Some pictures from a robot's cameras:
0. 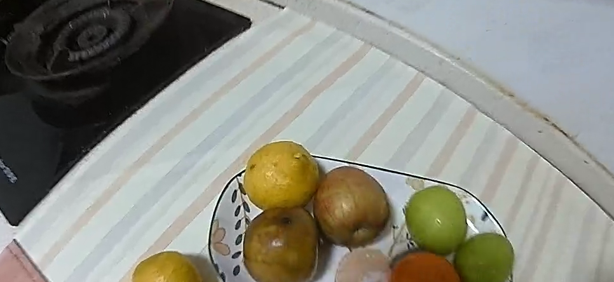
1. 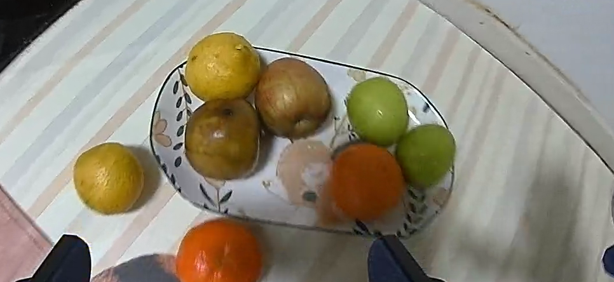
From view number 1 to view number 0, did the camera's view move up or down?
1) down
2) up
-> 2
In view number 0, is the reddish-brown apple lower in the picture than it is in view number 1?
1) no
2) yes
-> 2
